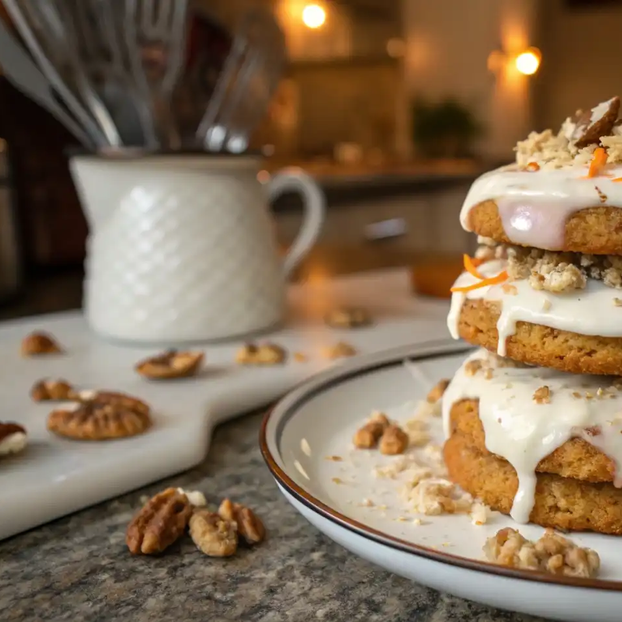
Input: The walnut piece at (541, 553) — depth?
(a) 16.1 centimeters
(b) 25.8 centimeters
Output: b
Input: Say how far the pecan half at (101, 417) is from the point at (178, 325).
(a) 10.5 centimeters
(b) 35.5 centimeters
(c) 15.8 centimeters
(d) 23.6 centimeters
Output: a
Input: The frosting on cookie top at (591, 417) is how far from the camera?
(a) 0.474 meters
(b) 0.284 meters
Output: b
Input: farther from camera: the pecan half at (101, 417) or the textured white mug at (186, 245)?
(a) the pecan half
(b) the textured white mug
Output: b
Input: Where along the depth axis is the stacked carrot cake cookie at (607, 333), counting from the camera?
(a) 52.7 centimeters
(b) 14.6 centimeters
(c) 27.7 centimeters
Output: c
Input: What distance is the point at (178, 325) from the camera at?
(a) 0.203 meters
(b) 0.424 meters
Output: b
